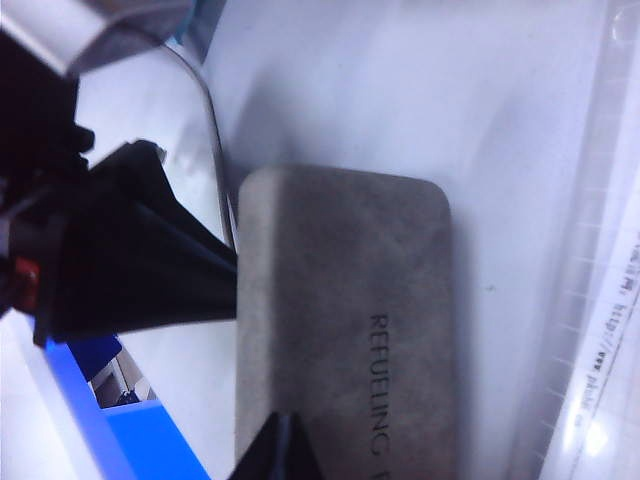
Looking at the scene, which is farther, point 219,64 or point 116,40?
point 219,64

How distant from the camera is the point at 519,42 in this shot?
14.6cm

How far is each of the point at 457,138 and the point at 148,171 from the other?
4.83 inches

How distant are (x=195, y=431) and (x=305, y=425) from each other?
171 millimetres

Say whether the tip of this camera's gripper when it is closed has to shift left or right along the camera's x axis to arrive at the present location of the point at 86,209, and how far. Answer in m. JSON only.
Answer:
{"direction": "left", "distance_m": 0.070}

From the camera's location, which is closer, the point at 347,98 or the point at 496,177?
the point at 496,177

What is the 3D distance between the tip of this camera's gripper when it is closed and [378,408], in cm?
3.4

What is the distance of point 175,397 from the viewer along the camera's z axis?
0.266m

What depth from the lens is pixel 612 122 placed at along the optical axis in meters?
0.126

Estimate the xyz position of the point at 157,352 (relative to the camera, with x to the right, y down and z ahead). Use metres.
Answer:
(-0.103, 0.069, 0.278)

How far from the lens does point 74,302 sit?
0.158 meters

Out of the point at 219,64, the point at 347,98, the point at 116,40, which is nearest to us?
the point at 116,40

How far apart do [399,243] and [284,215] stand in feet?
0.121

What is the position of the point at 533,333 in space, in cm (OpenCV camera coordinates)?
(6.4, 2.9, 14.0)

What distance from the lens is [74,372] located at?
38.8cm

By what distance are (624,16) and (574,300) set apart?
0.080 m

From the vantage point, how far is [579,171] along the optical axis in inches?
5.23

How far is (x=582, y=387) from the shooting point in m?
0.129

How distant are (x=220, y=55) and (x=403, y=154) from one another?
128mm

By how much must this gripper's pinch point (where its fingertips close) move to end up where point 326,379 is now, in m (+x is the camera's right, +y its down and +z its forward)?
(0.009, -0.003, 0.016)

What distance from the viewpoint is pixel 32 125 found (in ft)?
0.496

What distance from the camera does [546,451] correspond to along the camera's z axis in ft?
0.449

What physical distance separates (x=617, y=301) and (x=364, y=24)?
13.6cm

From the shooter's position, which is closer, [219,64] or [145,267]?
[145,267]

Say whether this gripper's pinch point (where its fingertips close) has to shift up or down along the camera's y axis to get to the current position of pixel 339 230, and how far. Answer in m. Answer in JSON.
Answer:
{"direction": "up", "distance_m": 0.039}

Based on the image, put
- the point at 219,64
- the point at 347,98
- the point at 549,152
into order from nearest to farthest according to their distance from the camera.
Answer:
the point at 549,152, the point at 347,98, the point at 219,64

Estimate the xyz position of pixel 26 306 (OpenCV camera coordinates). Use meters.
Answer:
(-0.095, 0.021, 0.145)
